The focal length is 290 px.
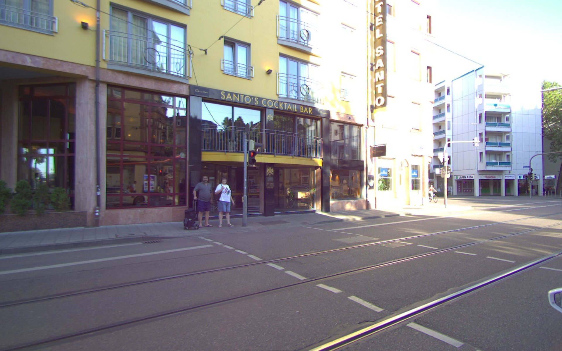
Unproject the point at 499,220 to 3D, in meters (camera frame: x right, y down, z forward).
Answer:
(8.75, 1.67, 11.66)

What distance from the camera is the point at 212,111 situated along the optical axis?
12.6 metres

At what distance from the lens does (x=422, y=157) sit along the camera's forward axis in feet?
69.2

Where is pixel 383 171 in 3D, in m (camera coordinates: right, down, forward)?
(6.61, -0.38, 19.01)

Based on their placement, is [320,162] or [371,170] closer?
[320,162]

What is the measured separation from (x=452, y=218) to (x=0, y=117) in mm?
18034

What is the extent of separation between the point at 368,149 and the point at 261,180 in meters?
7.61

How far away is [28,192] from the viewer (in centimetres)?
907

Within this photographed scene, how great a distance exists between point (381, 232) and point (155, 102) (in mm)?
9415

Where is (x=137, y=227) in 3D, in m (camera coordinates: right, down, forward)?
(-4.92, 1.62, 9.71)

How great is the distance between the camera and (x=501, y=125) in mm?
42609

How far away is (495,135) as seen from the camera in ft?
145

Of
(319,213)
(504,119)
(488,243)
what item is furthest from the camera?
(504,119)

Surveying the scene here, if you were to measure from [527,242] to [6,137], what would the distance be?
16.6 metres

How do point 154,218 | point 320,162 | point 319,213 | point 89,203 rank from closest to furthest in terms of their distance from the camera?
point 89,203
point 154,218
point 319,213
point 320,162

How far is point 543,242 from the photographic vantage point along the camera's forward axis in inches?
286

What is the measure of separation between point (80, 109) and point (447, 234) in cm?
1246

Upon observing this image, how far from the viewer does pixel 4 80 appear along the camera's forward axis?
405 inches

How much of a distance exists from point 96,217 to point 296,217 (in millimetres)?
7544

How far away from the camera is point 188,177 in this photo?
37.6ft

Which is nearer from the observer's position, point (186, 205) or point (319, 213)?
point (186, 205)

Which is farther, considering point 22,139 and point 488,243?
point 22,139

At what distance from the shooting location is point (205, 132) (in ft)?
40.6
